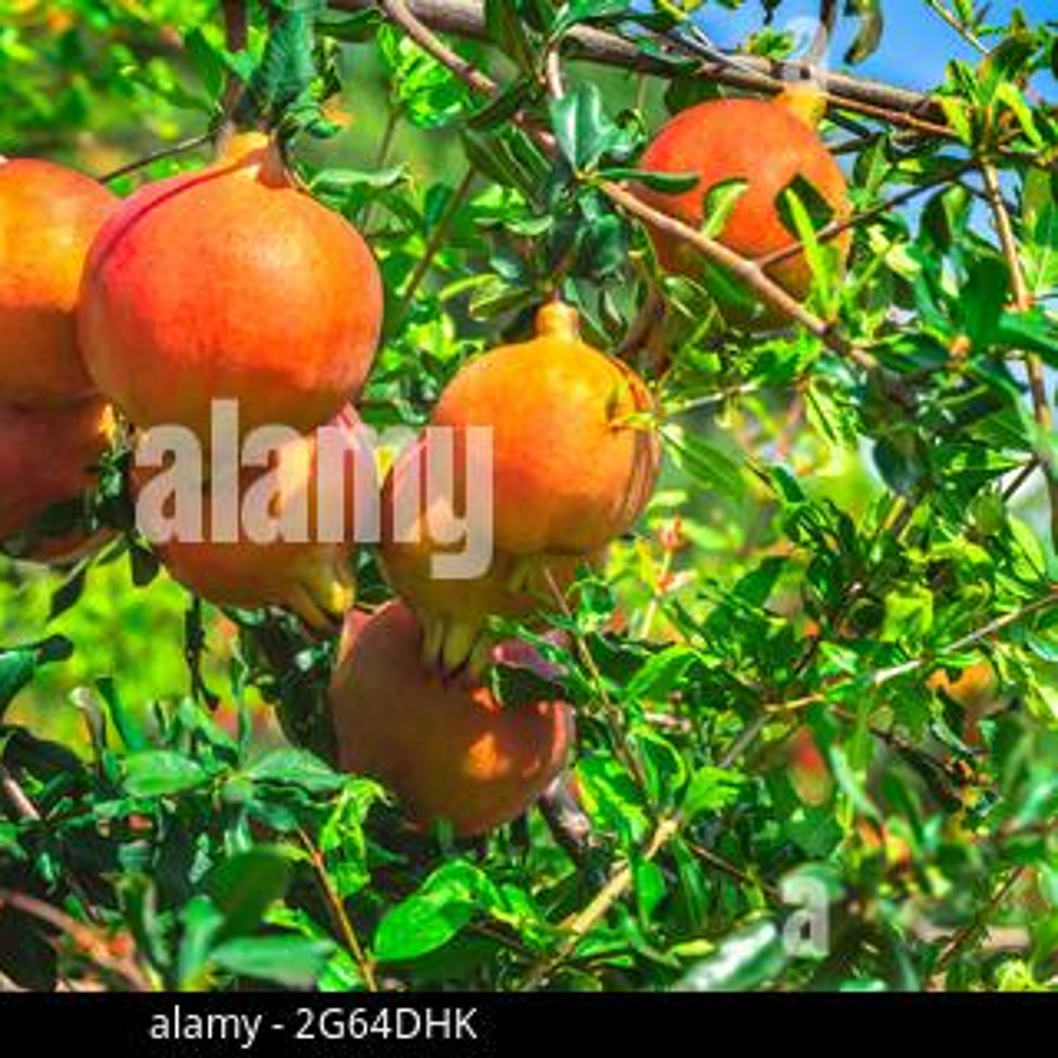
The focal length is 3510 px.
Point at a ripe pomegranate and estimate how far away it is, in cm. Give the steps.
Location: (229, 299)
Opposite edges: (84, 305), (381, 292)
Span in pixels = sqrt((381 - 84)^2 + (305 - 292)^2) = 297 px
True span: about 8.8 cm
Depth = focal length * true span / span in pixels = 3510 * 8.8 / 297 = 104.0 cm
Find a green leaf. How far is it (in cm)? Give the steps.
Location: (738, 963)
Opposite edges: (676, 990), (781, 940)
Span in pixels = sqrt((781 - 676)^2 + (990 - 940)^2) = 116 px
True span: about 3.0 cm
Depth = focal length * true span / span in pixels = 3510 * 3.0 / 116 = 90.8 cm
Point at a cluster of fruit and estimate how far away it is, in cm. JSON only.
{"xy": [302, 368], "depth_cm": 103.3}
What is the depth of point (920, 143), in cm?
120.3
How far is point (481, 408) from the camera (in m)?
1.078
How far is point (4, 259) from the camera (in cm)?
111.0
